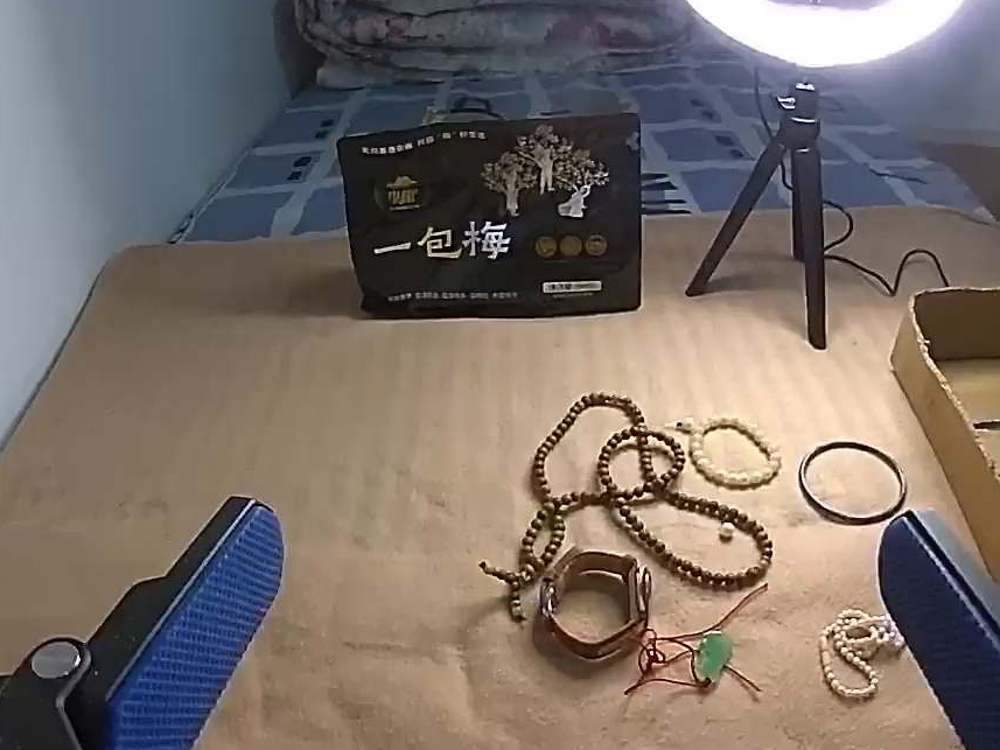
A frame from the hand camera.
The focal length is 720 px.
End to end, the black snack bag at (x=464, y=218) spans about 9.3 inches.
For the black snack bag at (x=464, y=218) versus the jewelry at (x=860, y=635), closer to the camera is the jewelry.
